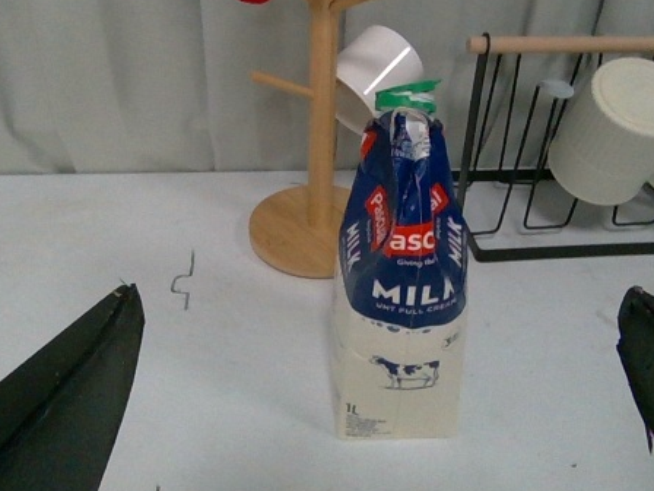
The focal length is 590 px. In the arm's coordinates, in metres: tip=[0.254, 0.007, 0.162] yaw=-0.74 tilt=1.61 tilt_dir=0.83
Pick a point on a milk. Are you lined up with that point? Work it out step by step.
Milk: at (403, 278)
Spot straight below the gripper: below the picture
Error right in the picture ≈ 0.034 m
Error up in the picture ≈ 0.133 m
Picture right, in the arm's axes = (cos(yaw), sin(yaw)) = (cos(-0.74), sin(-0.74)) = (0.738, -0.674)
Picture up, in the arm's axes = (-sin(yaw), cos(yaw)) = (0.674, 0.738)
Move = error right · picture right + error up · picture up = 0.034 · (0.738, -0.674) + 0.133 · (0.674, 0.738) = (0.115, 0.075) m
Goal = tip + move = (0.254, 0.007) + (0.115, 0.075) = (0.369, 0.082) m
Length of the move = √(0.115² + 0.075²) = 0.137 m
Lined up (within 0.02 m)? 0.137 ≥ 0.02, so no
